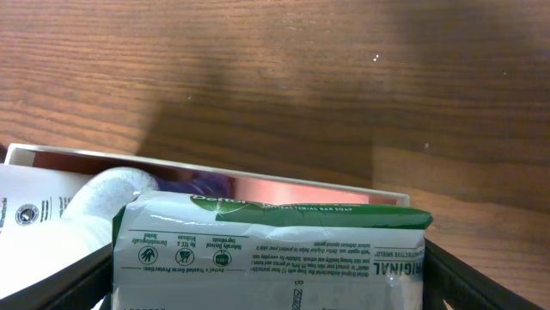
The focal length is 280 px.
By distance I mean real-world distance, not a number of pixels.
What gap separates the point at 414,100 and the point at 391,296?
158 millimetres

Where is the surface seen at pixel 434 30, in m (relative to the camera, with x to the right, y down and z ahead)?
(0.116, -0.088, 0.198)

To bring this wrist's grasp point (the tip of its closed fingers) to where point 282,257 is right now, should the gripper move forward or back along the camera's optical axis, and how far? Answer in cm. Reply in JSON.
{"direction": "back", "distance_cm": 2.2}

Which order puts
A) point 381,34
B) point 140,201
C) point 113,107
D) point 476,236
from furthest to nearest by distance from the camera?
point 113,107 → point 381,34 → point 476,236 → point 140,201

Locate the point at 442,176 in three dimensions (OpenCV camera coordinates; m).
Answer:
(0.113, 0.015, 0.184)

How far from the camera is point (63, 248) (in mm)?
126

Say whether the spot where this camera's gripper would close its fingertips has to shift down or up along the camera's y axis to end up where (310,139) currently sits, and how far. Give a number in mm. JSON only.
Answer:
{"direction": "up", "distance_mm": 46}

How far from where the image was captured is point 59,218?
134 mm

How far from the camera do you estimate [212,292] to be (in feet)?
0.235

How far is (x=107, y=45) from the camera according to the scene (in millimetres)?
252

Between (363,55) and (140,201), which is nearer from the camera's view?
(140,201)

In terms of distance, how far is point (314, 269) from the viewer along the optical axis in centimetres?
7.3

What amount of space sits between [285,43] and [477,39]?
135mm

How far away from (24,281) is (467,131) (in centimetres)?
26.0

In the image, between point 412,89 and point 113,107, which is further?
point 113,107

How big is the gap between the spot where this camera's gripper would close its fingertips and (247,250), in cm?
2.5

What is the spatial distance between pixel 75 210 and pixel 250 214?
10.7cm

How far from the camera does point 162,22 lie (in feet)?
0.800

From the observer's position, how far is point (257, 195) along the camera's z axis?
0.206m

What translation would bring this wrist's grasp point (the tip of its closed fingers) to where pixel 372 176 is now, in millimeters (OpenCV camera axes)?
(69, -19, 98)

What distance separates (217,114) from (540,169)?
0.221 m

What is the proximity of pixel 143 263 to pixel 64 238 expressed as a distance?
0.084m

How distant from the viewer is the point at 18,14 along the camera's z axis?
0.279 m

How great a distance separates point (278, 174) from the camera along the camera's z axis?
0.673 ft

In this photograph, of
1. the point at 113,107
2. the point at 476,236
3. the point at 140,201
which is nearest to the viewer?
the point at 140,201

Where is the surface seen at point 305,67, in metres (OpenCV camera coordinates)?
(0.025, -0.066, 0.213)

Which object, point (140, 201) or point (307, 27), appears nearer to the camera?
point (140, 201)
